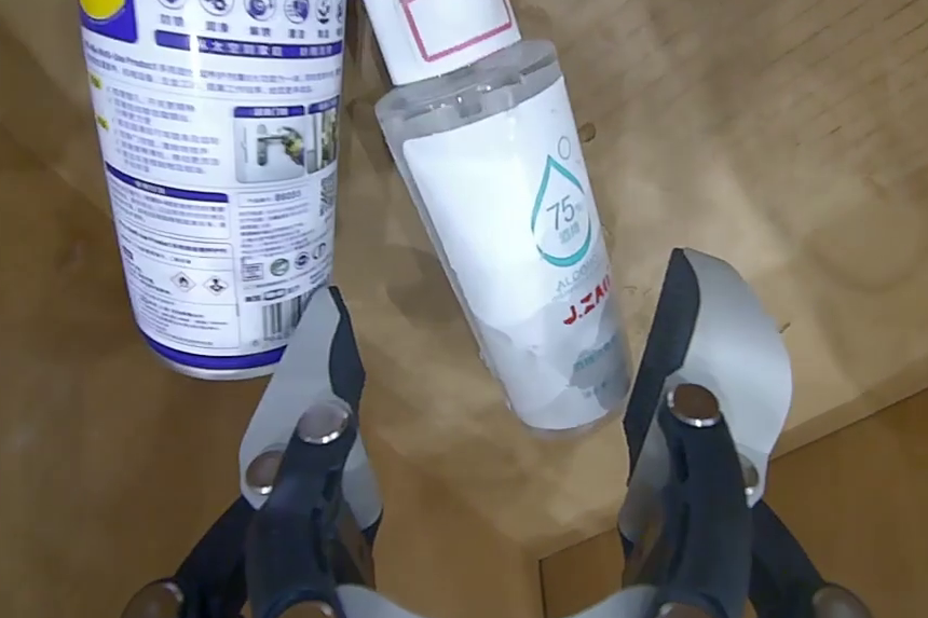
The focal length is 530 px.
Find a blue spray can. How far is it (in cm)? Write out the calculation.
Pixel: (210, 126)
Edge pixels: (85, 63), (346, 33)
Span in the image = √((346 - 85)² + (63 - 33)²) = 263 px
Physical span ≈ 4.5 cm
Distance = focal length · physical span / span in the image = 530 · 4.5 / 263 = 9.1 cm
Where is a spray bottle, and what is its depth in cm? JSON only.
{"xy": [493, 167], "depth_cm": 9.9}
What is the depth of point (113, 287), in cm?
13.4
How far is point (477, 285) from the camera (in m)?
0.11
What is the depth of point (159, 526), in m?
0.11
